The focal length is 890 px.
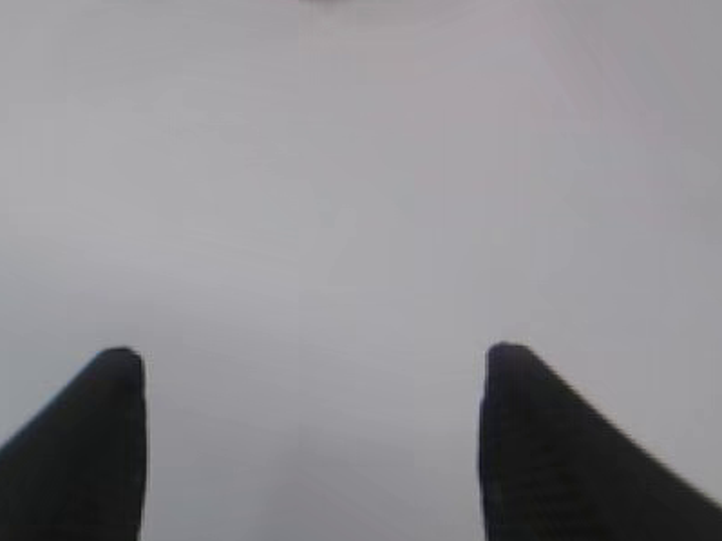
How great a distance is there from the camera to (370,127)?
309 millimetres

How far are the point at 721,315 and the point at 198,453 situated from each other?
191 mm

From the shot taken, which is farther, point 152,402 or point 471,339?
point 471,339

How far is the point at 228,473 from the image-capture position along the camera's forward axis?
0.295 meters

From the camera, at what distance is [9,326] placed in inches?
11.05

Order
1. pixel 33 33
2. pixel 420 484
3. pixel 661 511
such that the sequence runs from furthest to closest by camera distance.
pixel 420 484
pixel 33 33
pixel 661 511

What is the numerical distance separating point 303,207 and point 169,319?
0.058 m

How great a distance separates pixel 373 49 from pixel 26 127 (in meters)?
0.122

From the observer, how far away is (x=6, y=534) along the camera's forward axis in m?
0.076

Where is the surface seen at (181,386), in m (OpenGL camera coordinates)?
(-0.058, -0.038, -0.292)

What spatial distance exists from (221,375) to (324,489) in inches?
1.98

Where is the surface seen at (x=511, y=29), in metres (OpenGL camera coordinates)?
(0.055, 0.088, -0.322)

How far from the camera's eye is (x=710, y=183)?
0.337 meters

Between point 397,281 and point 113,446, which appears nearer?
point 113,446

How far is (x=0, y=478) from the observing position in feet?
0.281

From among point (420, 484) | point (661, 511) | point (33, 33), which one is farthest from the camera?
point (420, 484)

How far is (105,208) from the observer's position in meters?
0.288

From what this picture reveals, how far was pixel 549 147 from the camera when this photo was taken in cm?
32.4

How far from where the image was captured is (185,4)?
296mm

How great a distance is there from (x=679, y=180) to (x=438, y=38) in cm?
10.2

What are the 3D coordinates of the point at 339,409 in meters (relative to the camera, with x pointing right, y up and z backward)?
(-0.007, -0.046, -0.304)

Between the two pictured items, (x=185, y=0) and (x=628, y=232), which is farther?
(x=628, y=232)
